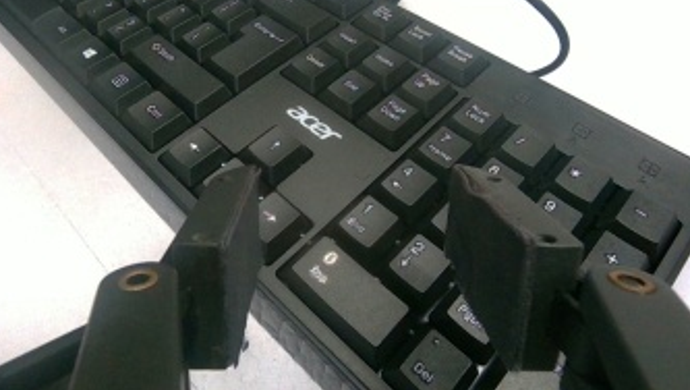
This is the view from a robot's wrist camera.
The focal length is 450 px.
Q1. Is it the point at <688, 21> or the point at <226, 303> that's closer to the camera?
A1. The point at <226, 303>

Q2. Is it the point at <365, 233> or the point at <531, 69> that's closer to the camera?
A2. The point at <365, 233>

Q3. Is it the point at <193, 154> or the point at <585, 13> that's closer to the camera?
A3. The point at <193, 154>

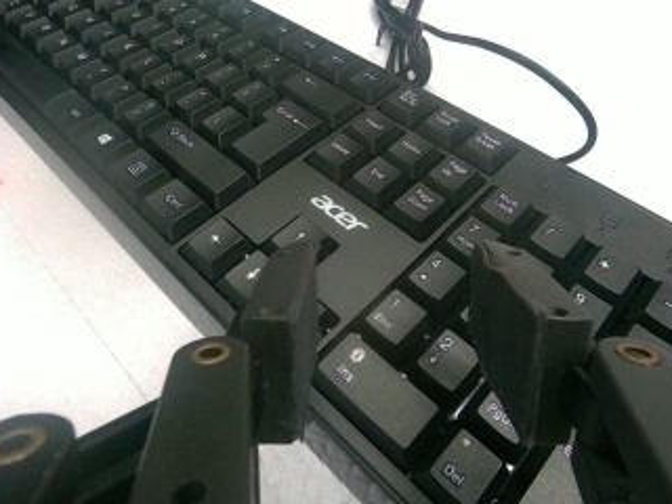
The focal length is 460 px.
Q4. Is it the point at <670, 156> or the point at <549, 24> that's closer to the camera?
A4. The point at <670, 156>

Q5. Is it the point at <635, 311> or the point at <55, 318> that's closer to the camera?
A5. The point at <635, 311>

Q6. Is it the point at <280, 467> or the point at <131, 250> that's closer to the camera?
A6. The point at <280, 467>

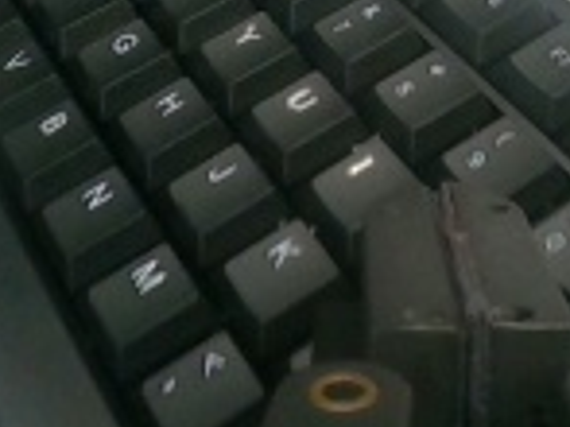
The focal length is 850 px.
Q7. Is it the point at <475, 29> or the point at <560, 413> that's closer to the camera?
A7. The point at <560, 413>

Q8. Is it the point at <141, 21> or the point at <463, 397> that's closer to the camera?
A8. The point at <463, 397>

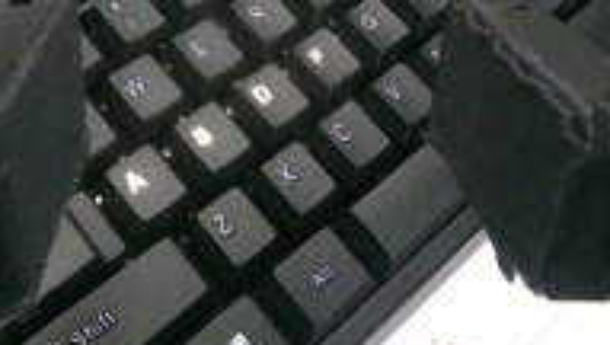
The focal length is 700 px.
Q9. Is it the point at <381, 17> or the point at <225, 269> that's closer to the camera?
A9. The point at <225, 269>

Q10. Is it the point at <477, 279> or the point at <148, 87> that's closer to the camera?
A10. The point at <148, 87>

